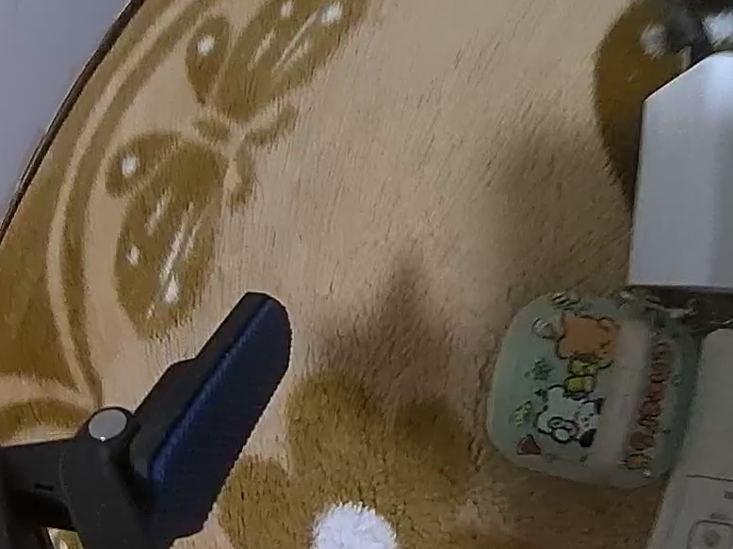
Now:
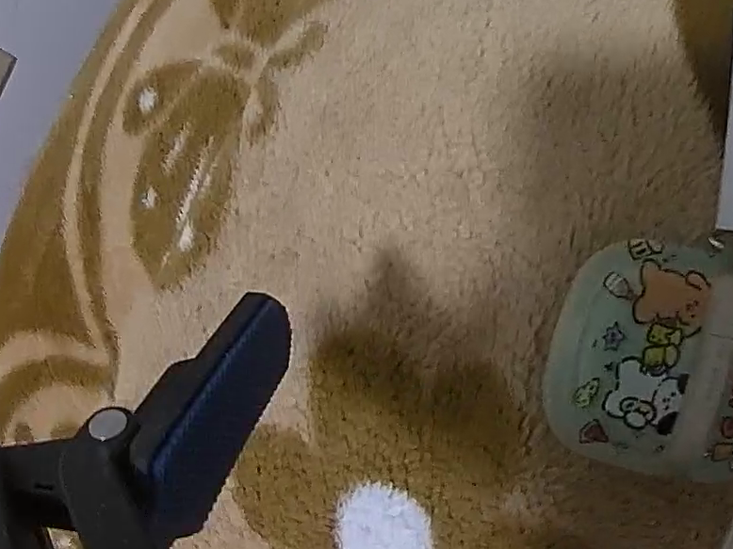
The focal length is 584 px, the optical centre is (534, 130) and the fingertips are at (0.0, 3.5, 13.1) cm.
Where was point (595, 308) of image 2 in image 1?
[526, 348]
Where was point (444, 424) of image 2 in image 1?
[405, 450]
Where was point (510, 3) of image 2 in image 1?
[457, 96]
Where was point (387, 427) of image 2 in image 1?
[357, 455]
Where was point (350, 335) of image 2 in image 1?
[323, 377]
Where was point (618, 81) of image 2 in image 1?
[547, 162]
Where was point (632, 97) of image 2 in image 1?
[558, 176]
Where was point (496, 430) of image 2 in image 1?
[449, 453]
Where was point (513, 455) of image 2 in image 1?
[464, 473]
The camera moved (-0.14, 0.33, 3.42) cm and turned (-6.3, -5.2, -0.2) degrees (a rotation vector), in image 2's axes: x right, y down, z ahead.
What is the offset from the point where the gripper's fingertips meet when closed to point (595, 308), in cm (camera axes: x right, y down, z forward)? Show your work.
Match in image 1: (526, 348)
Lens distortion: too large to triangulate
Depth ≈ 12.1 cm
Right of the camera = (x - centre x) · depth / focal length = (595 - 534) · 12.1 / 584 = 1.3 cm
Down from the camera = (y - centre y) · depth / focal length = (308 - 130) · 12.1 / 584 = 3.7 cm
From the fingertips = (right, down, depth) - fingertips = (1.3, 3.7, 12.1) - (0.0, 3.5, 13.1) = (1.3, 0.2, -1.0) cm
Between the fingers? yes
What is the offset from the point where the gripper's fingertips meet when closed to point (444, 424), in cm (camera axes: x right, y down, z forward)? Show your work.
Match in image 1: (405, 450)
Lens distortion: too large to triangulate
Depth ≈ 14.5 cm
Right of the camera ≈ -2.5 cm
Down from the camera ≈ 8.1 cm
From the fingertips = (right, down, depth) - fingertips = (-2.5, 8.1, 14.5) - (0.0, 3.5, 13.1) = (-2.5, 4.6, 1.4) cm
Between the fingers? no
